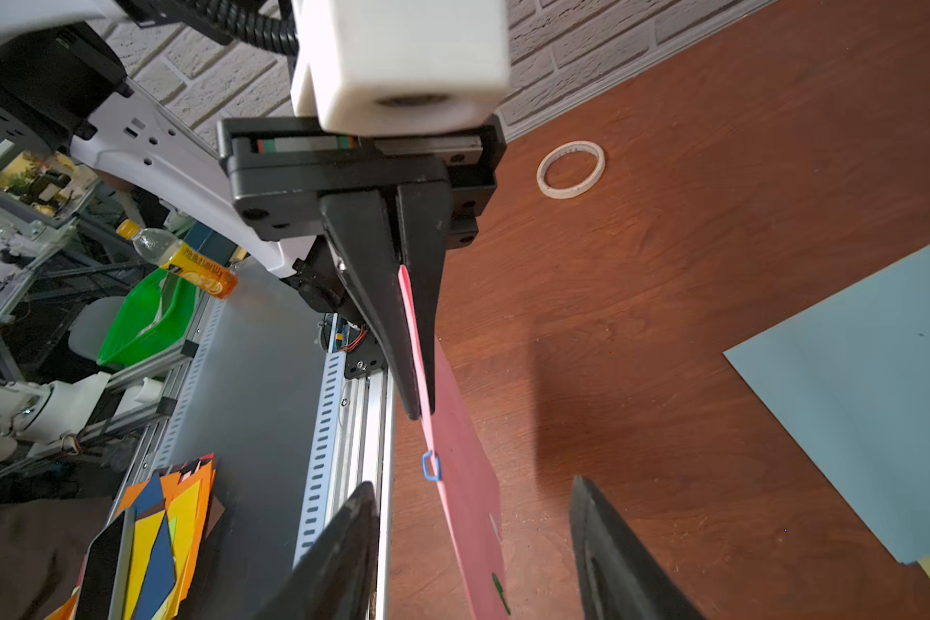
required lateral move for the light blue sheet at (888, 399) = right
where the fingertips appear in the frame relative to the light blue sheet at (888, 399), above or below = below
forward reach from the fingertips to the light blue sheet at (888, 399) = 0.132 m
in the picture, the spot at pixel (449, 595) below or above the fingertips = below
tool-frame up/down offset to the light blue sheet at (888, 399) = down 0.081 m
